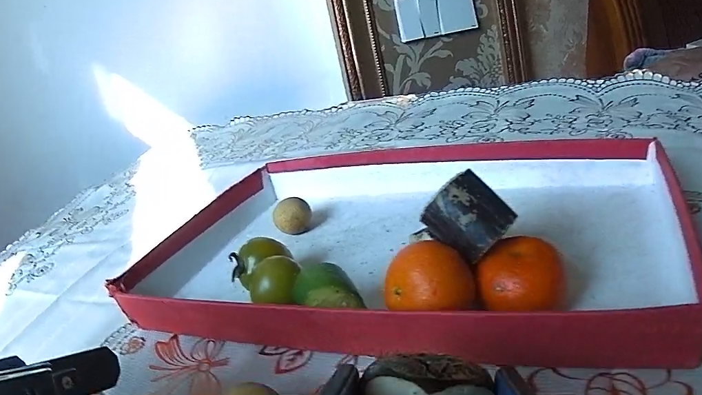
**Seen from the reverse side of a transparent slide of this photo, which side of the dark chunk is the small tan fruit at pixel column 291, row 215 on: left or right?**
Right.

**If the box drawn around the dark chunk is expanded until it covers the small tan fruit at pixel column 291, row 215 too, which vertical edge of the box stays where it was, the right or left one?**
Right.

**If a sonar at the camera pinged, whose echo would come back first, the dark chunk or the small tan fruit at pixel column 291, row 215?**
The dark chunk.

